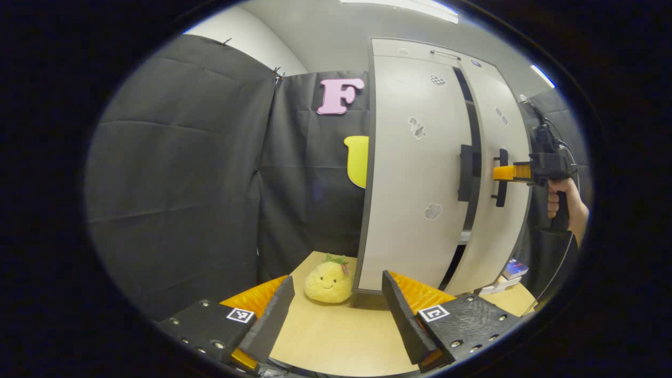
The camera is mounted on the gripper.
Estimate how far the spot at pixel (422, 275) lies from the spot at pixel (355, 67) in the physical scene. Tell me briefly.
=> It's about 164.0 centimetres.
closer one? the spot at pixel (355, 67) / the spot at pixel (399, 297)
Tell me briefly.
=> It's the spot at pixel (399, 297).
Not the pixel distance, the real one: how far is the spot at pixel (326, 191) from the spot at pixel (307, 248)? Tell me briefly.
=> Best guess: 22.5 centimetres.
